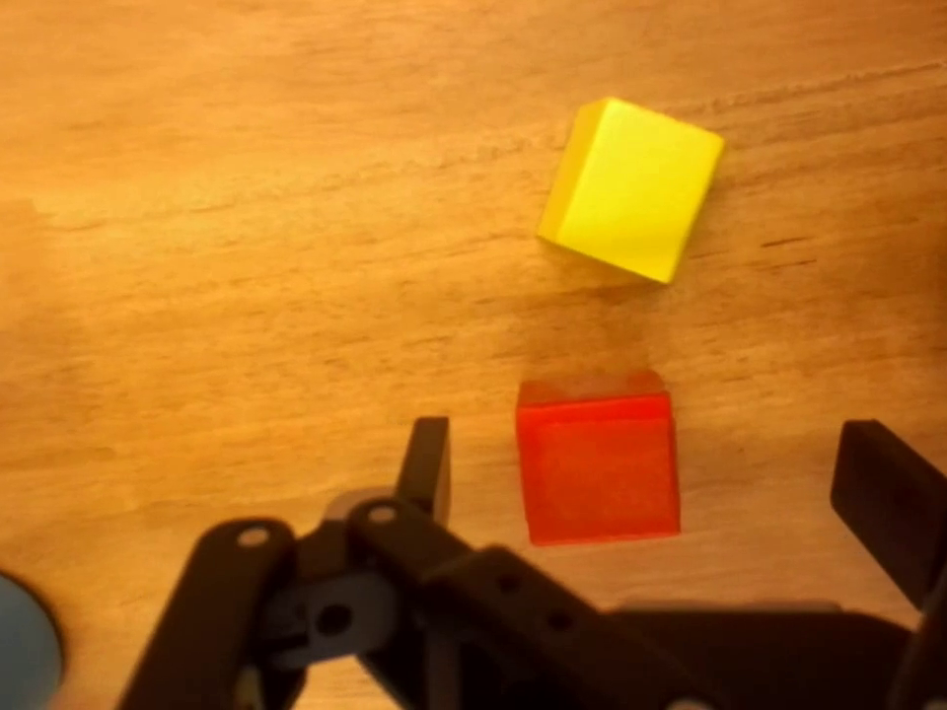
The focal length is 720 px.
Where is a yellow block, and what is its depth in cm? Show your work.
Pixel: (634, 192)
Endpoints: (603, 261), (656, 113)
Span in pixels = √((656 − 603)² + (261 − 113)²) = 157 px
Real span ≈ 3.4 cm
Depth = focal length × real span ÷ span in pixels = 720 × 3.4 ÷ 157 = 15.6 cm
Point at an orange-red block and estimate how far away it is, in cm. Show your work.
Pixel: (603, 473)
Endpoints: (590, 374), (604, 541)
Span in pixels = √((604 − 590)² + (541 − 374)²) = 168 px
Real span ≈ 4.2 cm
Depth = focal length × real span ÷ span in pixels = 720 × 4.2 ÷ 168 = 18.0 cm
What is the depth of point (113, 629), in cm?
22.2
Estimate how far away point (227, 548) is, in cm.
10.4
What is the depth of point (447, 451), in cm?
14.7
